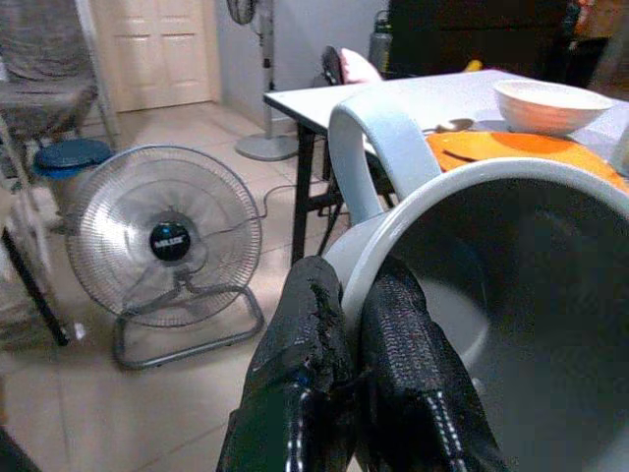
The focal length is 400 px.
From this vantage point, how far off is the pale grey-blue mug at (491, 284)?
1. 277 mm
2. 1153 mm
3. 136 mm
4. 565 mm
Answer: 3
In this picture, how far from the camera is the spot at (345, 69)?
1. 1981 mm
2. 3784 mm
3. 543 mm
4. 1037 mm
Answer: 4
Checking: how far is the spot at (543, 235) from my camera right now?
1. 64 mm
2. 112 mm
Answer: 2
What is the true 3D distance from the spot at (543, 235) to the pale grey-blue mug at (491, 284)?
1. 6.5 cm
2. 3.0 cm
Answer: 2
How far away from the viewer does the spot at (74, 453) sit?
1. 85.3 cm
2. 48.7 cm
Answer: 1
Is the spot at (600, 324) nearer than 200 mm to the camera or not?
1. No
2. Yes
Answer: 2
